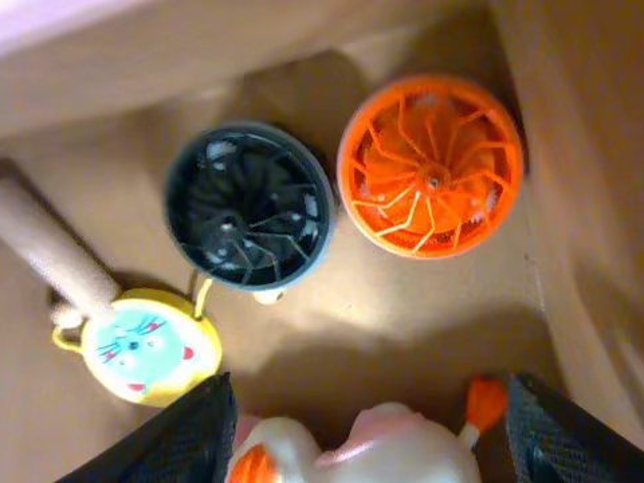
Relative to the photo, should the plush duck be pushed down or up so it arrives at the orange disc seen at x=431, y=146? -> up
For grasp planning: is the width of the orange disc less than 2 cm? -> Nope.
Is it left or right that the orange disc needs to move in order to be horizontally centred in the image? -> left
